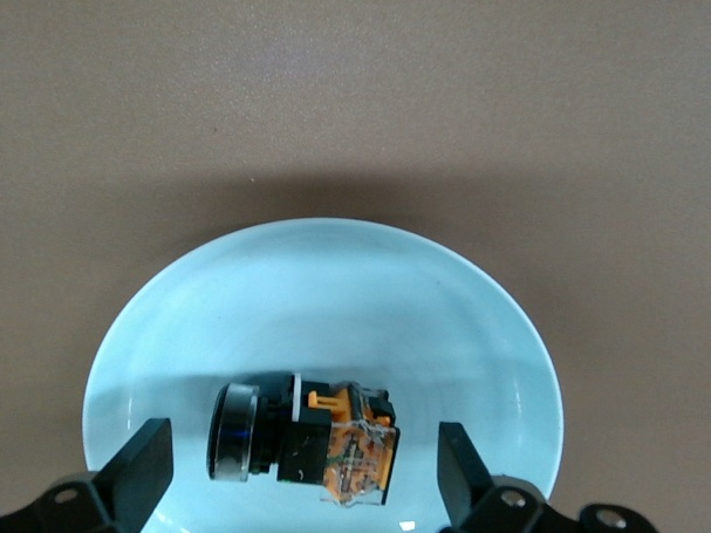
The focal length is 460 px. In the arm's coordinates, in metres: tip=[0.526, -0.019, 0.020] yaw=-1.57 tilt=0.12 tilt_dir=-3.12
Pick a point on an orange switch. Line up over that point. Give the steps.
Orange switch: at (307, 444)
Spot straight below the gripper: (309, 432)
Offset right in the image: about 0.000 m
Offset up in the image: about 0.000 m
Image right, in the arm's axes = (cos(yaw), sin(yaw)) = (cos(-1.57), sin(-1.57)) = (0.001, -1.000)
Image up, in the arm's axes = (-sin(yaw), cos(yaw)) = (1.000, 0.001)
Move = offset right * image right + offset up * image up = 0.000 * (0.001, -1.000) + 0.000 * (1.000, 0.001) = (0.000, 0.000) m
New position = tip + move = (0.526, -0.019) + (0.000, 0.000) = (0.526, -0.019) m
Distance to move = sqrt(0.000^2 + 0.000^2) = 0.000 m
Lined up before moving (within 0.02 m)? 0.000 < 0.02, so yes
